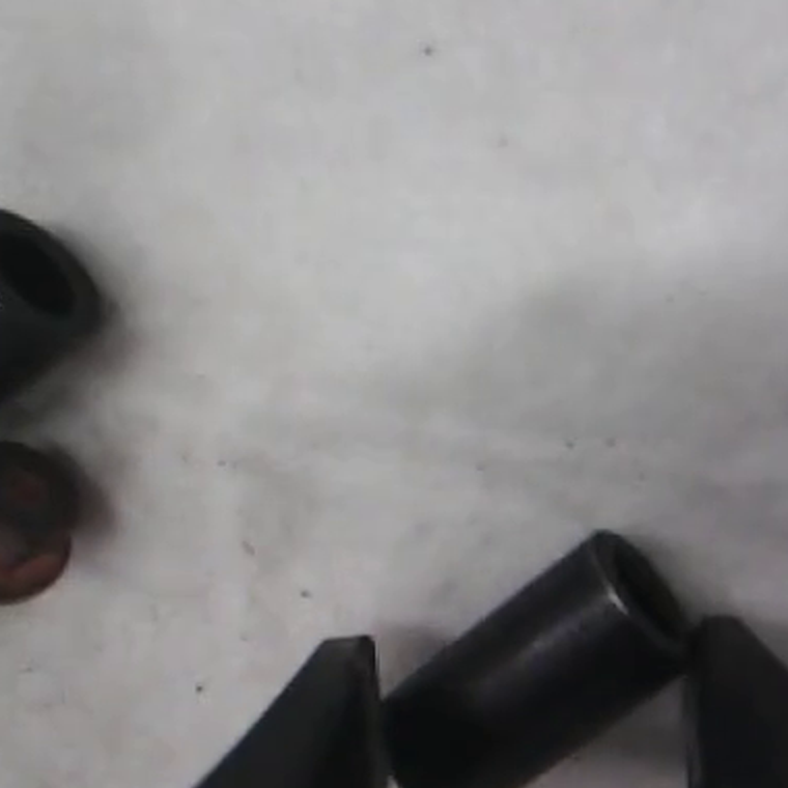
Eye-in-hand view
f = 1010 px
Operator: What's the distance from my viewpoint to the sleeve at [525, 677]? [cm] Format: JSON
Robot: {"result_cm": 10.4}
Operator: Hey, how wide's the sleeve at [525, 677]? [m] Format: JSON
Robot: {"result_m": 0.017}
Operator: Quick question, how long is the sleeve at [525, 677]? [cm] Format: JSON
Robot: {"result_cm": 3.6}
